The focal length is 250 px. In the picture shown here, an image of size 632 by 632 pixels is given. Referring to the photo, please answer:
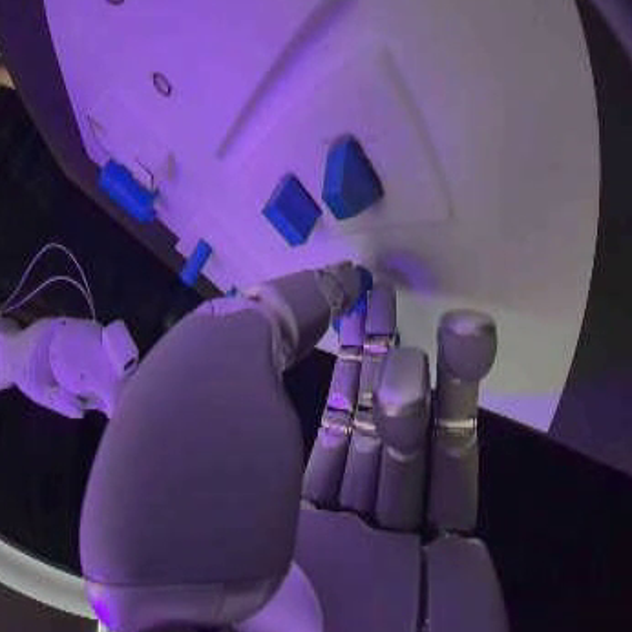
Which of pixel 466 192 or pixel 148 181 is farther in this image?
pixel 148 181

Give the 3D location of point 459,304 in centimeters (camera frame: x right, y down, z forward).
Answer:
(7.1, -0.7, 11.3)

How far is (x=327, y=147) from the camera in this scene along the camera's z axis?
8.7 cm

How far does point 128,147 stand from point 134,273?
52.2 cm

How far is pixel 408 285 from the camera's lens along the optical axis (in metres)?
0.128

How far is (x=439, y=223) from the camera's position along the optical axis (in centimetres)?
8.9

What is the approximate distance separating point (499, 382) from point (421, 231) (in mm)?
111

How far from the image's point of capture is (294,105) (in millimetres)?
81

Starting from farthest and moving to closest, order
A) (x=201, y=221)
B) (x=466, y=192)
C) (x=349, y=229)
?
(x=201, y=221), (x=349, y=229), (x=466, y=192)

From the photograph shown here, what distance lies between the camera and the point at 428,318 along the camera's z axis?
0.141 m

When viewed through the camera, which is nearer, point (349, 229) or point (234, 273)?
point (349, 229)

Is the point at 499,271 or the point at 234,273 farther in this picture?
the point at 234,273

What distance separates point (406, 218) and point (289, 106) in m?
0.055

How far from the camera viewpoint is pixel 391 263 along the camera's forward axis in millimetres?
122

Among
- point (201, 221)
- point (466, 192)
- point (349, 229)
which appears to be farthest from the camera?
point (201, 221)

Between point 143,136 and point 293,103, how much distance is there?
12.6 centimetres

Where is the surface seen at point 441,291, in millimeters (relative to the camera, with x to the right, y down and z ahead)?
(62, -11, 115)

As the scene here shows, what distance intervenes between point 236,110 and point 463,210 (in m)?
0.092

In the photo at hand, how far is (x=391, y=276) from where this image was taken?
0.130m

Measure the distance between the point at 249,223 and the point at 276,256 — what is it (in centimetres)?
3.0

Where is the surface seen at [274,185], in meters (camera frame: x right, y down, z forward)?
(-0.020, -0.055, 0.121)

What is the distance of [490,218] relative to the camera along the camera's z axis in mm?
74

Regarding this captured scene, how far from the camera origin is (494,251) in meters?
0.081
